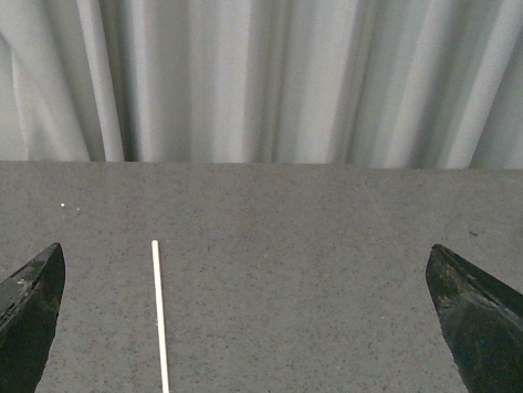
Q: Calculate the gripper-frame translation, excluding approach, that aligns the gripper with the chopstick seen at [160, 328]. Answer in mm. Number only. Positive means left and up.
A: +46, -281
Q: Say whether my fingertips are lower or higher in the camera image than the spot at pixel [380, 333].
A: higher
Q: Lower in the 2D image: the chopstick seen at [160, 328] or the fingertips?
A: the chopstick seen at [160, 328]
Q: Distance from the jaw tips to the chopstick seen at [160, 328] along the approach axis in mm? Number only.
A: 204
